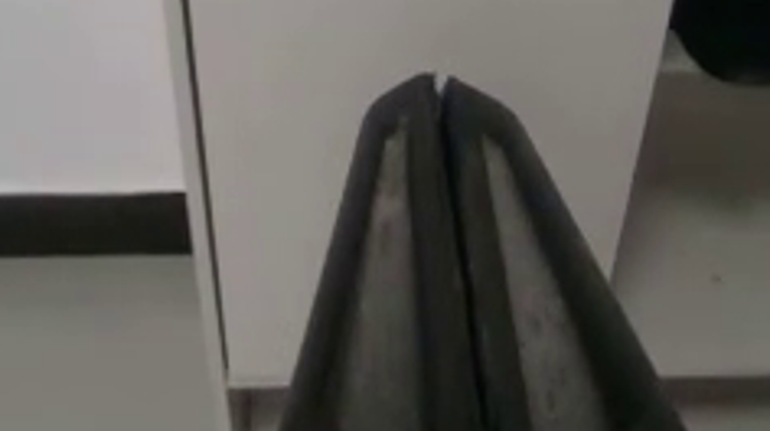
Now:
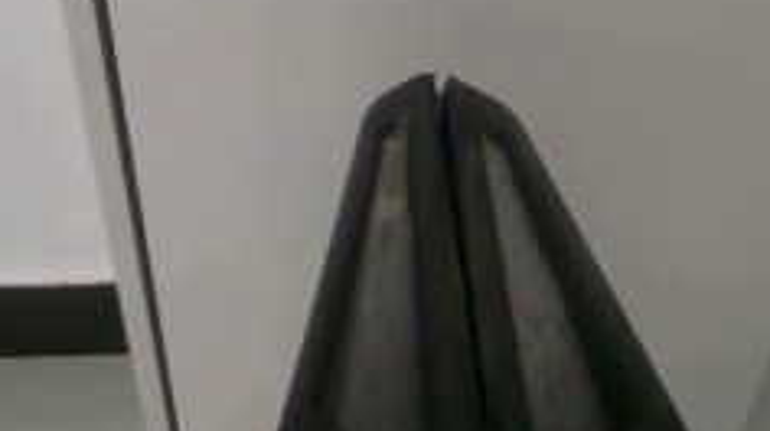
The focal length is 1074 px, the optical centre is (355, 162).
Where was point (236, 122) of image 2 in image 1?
[278, 20]
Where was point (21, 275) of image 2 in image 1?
[84, 185]
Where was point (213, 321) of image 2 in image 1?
[257, 160]
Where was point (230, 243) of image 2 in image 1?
[270, 103]
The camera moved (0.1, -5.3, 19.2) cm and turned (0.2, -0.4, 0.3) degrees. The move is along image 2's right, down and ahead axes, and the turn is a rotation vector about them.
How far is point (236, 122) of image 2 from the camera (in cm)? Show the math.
Match in image 1: (278, 20)
Lens distortion: small
With the camera's turn undone = (278, 20) rotated by (-0.2, 0.4, -0.3) degrees = (285, 24)
Shift in y = 24 - 122 = -98 px
Pixels from centre = 24 - 162 = -138 px
Depth = (focal length * move down - pixels from centre * move ahead) / shift = (1074 * (-5.3) - (-138) * 19.2) / (-98) = (-5692.2 - (-2649.6)) / (-98) = -3042.6 / (-98) = 31.0 cm
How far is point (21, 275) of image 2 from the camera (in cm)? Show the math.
Match in image 1: (84, 185)
Lens distortion: small
With the camera's turn undone = (84, 185) rotated by (-0.2, 0.4, -0.3) degrees = (92, 190)
Shift in y = 190 - 275 = -85 px
Pixels from centre = 190 - 162 = 28 px
Depth = (focal length * move down - pixels from centre * move ahead) / shift = (1074 * (-5.3) - 28 * 19.2) / (-85) = (-5692.2 - 537.6) / (-85) = -6229.8 / (-85) = 73.3 cm
